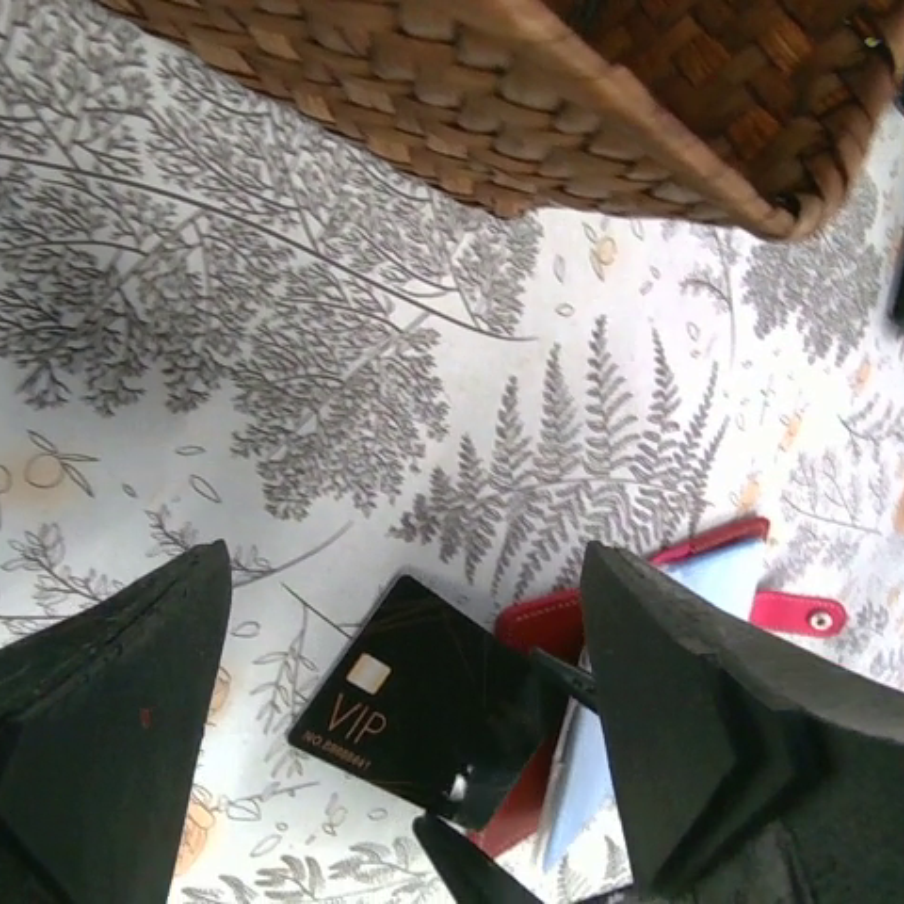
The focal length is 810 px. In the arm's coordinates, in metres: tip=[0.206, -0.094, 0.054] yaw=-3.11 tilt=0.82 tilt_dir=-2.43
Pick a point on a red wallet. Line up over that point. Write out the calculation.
Red wallet: pixel (541, 622)
Where the gripper would land: (279, 482)
Error right in the image ~ 0.090 m
Error up in the image ~ -0.074 m
Image right, in the arm's axes = (cos(yaw), sin(yaw)) = (cos(-3.11), sin(-3.11)) = (-1.000, -0.032)
Image up, in the arm's axes = (-sin(yaw), cos(yaw)) = (0.032, -1.000)
Move = error right * image right + error up * image up = 0.090 * (-1.000, -0.032) + (-0.074) * (0.032, -1.000) = (-0.092, 0.071) m
New position = tip + move = (0.206, -0.094) + (-0.092, 0.071) = (0.114, -0.023) m
Length of the move = sqrt((-0.092)**2 + 0.071**2) = 0.116 m
Lined up before moving (within 0.02 m)? 0.116 >= 0.02, so no
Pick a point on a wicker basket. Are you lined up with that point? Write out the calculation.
Wicker basket: pixel (479, 66)
Where the gripper would land: (279, 482)
Error right in the image ~ -0.004 m
Error up in the image ~ 0.081 m
Image right, in the arm's axes = (cos(yaw), sin(yaw)) = (cos(-3.11), sin(-3.11)) = (-1.000, -0.032)
Image up, in the arm's axes = (-sin(yaw), cos(yaw)) = (0.032, -1.000)
Move = error right * image right + error up * image up = -0.004 * (-1.000, -0.032) + 0.081 * (0.032, -1.000) = (0.007, -0.081) m
New position = tip + move = (0.206, -0.094) + (0.007, -0.081) = (0.213, -0.175) m
Length of the move = sqrt(0.007**2 + (-0.081)**2) = 0.081 m
Lined up (within 0.02 m)? 0.081 >= 0.02, so no
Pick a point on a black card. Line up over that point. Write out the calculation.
Black card: pixel (430, 716)
Where the gripper would land: (279, 482)
Error right in the image ~ 0.045 m
Error up in the image ~ -0.089 m
Image right, in the arm's axes = (cos(yaw), sin(yaw)) = (cos(-3.11), sin(-3.11)) = (-1.000, -0.032)
Image up, in the arm's axes = (-sin(yaw), cos(yaw)) = (0.032, -1.000)
Move = error right * image right + error up * image up = 0.045 * (-1.000, -0.032) + (-0.089) * (0.032, -1.000) = (-0.048, 0.088) m
New position = tip + move = (0.206, -0.094) + (-0.048, 0.088) = (0.158, -0.006) m
Length of the move = sqrt((-0.048)**2 + 0.088**2) = 0.100 m
Lined up before moving (within 0.02 m)? 0.100 >= 0.02, so no
